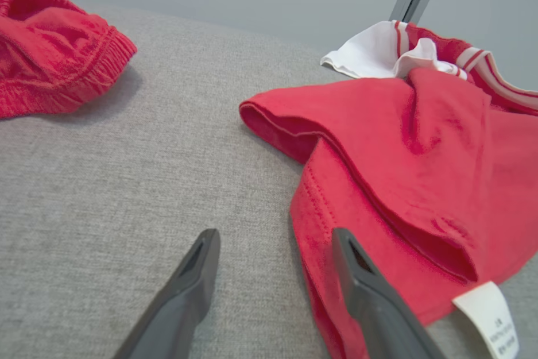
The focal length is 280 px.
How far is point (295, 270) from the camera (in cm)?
12.0
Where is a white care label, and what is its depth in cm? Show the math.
Position in the image: (482, 303)
Endpoints: (472, 289), (517, 353)
Apparent size = √((517 - 472)² + (353 - 289)²) = 78 px
Actual size ≈ 2.9 cm
Distance from the camera = focal length · actual size / apparent size = 280 · 2.9 / 78 = 10.4 cm
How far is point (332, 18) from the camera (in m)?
0.540
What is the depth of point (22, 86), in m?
0.136
